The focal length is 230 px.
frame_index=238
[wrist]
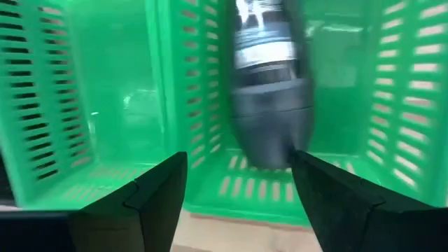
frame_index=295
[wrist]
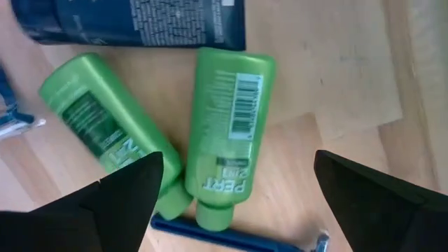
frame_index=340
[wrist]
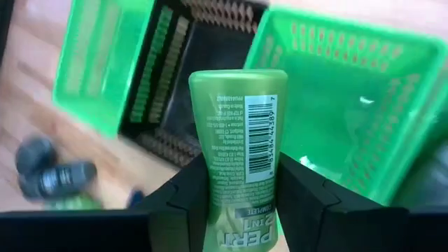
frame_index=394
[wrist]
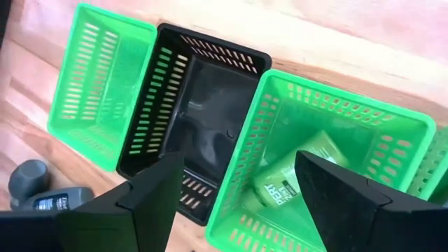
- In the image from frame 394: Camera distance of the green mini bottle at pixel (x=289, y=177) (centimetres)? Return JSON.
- {"answer_cm": 19.5}
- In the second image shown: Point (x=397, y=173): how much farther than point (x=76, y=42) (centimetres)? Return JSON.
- {"answer_cm": 2.4}
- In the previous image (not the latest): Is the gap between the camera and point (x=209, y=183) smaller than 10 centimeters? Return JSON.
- {"answer": true}
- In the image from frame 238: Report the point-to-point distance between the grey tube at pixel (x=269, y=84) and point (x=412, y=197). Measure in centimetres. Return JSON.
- {"answer_cm": 8.2}
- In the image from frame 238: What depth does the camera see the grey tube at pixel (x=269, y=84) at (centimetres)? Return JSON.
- {"answer_cm": 10.8}
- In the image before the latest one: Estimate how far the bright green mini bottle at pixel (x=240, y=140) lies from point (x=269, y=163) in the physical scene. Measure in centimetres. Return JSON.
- {"answer_cm": 1.4}
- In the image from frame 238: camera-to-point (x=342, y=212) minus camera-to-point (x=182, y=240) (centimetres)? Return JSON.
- {"answer_cm": -12.9}
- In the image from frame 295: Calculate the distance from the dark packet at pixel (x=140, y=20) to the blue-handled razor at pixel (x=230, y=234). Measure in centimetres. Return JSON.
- {"answer_cm": 13.7}
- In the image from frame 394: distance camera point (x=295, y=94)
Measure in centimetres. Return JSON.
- {"answer_cm": 19.9}
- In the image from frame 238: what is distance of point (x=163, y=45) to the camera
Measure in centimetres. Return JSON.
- {"answer_cm": 10.3}
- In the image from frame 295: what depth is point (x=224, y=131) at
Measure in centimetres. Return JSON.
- {"answer_cm": 10.8}
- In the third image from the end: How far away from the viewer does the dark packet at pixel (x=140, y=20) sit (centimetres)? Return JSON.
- {"answer_cm": 10.4}
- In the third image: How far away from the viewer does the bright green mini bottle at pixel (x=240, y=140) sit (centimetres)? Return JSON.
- {"answer_cm": 7.5}
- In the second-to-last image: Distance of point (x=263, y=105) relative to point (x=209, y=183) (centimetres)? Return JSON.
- {"answer_cm": 3.4}
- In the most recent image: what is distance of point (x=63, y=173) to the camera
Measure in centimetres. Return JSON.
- {"answer_cm": 34.2}
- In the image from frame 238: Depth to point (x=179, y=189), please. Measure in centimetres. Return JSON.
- {"answer_cm": 9.0}
